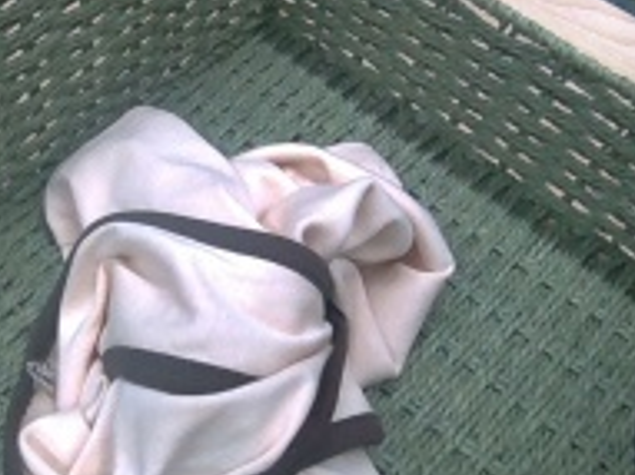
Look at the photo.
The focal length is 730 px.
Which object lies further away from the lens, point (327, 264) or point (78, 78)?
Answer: point (78, 78)
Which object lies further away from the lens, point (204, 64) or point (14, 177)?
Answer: point (204, 64)
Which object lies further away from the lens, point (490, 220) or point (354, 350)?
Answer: point (490, 220)
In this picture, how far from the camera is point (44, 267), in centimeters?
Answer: 26.3
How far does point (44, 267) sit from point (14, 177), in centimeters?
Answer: 3.8
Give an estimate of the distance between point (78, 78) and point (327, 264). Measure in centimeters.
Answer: 12.6
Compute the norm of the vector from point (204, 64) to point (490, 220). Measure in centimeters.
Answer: 14.5
